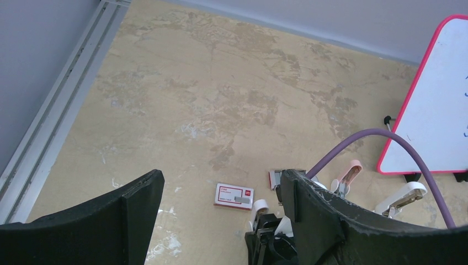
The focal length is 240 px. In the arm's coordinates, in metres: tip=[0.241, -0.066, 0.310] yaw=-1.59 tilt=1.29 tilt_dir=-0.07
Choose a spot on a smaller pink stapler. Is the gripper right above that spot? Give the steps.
Smaller pink stapler: pixel (340, 183)
Spot straight below the gripper: (202, 223)
Offset right in the image ~ 0.265 m
Offset up in the image ~ 0.076 m
Image right, in the arm's axes = (cos(yaw), sin(yaw)) = (cos(-1.59), sin(-1.59)) = (-0.019, -1.000)
Image up, in the arm's axes = (-sin(yaw), cos(yaw)) = (1.000, -0.019)
Move = offset right * image right + offset up * image up = 0.265 * (-0.019, -1.000) + 0.076 * (1.000, -0.019) = (0.071, -0.266) m
Target = tip + move = (0.241, -0.066) + (0.071, -0.266) = (0.312, -0.332) m
Length of the move = sqrt(0.071**2 + (-0.266)**2) = 0.275 m
Lined up (within 0.02 m)? 0.275 >= 0.02, so no
